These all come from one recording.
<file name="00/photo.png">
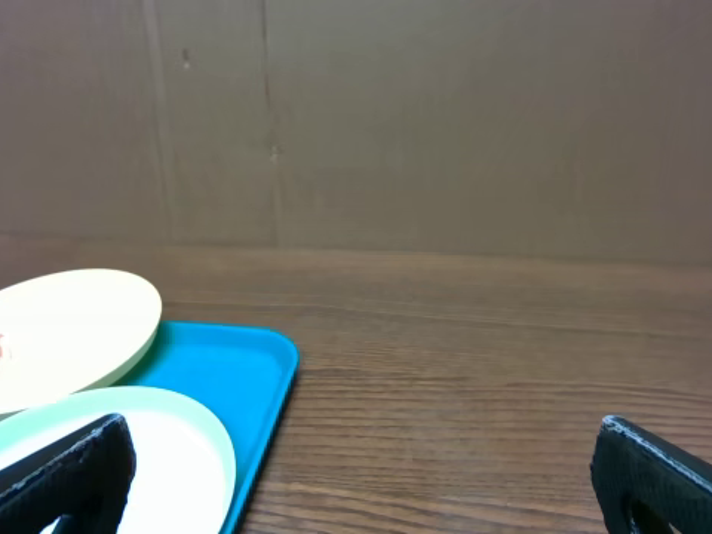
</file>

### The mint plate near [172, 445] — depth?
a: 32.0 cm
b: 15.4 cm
a: 32.0 cm

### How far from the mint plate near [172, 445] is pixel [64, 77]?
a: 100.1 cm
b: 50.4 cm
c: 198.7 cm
b: 50.4 cm

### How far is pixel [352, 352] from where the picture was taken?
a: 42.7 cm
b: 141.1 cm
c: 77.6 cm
a: 42.7 cm

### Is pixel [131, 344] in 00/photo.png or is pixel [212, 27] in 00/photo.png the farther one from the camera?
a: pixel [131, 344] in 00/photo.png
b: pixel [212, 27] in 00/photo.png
b: pixel [212, 27] in 00/photo.png

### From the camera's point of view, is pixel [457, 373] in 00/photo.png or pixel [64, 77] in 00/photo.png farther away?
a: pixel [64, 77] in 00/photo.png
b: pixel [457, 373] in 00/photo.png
a: pixel [64, 77] in 00/photo.png

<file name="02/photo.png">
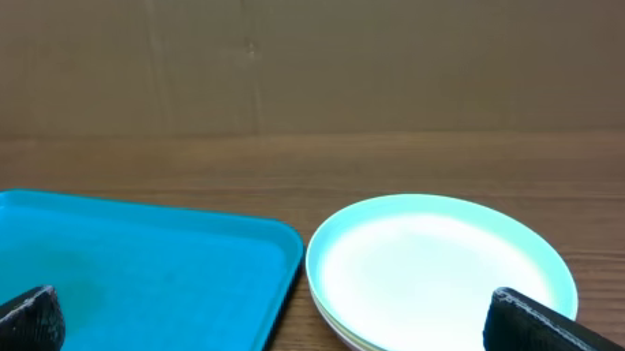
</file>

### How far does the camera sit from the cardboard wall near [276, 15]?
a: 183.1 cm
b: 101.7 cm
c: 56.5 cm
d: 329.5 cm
c: 56.5 cm

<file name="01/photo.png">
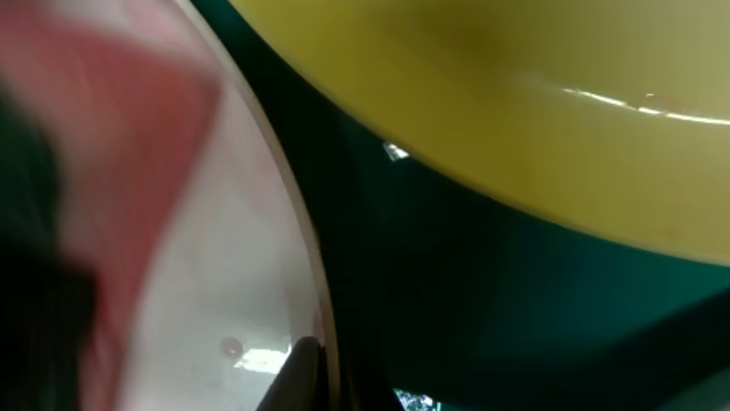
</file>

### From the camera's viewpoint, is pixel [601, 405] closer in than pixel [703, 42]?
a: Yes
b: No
b: No

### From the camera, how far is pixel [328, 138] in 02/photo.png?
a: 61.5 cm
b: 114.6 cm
a: 61.5 cm

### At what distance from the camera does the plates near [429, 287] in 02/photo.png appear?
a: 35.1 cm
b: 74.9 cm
a: 35.1 cm

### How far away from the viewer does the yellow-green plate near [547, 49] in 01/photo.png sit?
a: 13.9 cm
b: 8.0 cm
b: 8.0 cm

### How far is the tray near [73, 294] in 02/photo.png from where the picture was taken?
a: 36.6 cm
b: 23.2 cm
a: 36.6 cm

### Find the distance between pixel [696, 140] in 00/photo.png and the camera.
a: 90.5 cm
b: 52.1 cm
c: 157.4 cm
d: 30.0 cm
b: 52.1 cm

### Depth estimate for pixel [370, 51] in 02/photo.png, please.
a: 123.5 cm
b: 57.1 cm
b: 57.1 cm

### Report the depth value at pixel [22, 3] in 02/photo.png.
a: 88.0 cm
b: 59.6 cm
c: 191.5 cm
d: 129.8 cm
b: 59.6 cm

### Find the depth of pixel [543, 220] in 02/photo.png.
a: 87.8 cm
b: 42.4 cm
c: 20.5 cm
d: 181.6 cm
b: 42.4 cm

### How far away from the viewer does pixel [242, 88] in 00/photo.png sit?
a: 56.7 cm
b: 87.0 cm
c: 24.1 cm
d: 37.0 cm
a: 56.7 cm

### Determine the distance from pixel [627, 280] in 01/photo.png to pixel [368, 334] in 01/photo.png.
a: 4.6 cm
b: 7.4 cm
a: 4.6 cm

